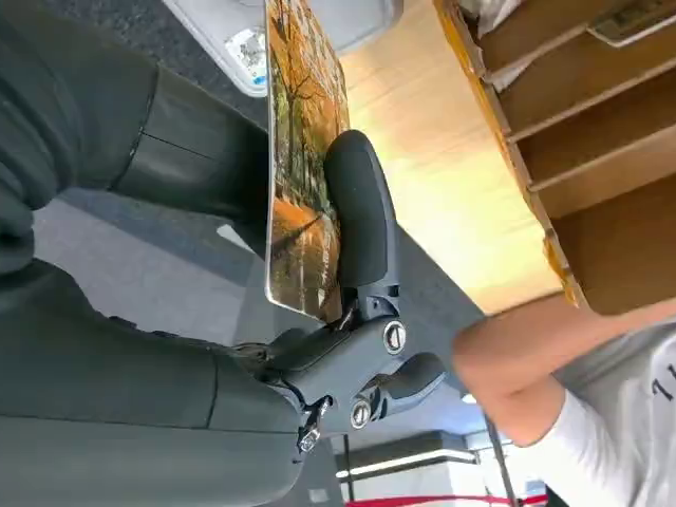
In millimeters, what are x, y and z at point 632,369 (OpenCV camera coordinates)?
(432, 170, 653)

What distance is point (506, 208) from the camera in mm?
371

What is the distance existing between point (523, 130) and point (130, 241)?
1.60 m

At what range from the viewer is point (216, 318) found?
2145mm

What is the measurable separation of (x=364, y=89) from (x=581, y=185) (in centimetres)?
13.0

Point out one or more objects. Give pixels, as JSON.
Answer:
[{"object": "card", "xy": [301, 158]}]

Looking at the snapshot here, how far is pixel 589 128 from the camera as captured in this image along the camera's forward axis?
0.19m

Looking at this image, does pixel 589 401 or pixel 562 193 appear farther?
pixel 589 401

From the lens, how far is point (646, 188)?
23.5cm

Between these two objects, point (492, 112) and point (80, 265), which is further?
point (80, 265)

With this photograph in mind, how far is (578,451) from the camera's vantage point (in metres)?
0.58

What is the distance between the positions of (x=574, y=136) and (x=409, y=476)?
15.964 feet

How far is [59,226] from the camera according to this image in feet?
4.83

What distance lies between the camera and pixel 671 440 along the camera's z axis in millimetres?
614

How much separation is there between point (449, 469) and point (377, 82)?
16.079 ft

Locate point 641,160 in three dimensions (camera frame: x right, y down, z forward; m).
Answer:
(0.155, -0.048, 0.227)

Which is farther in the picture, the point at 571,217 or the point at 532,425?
the point at 532,425

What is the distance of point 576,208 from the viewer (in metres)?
0.25
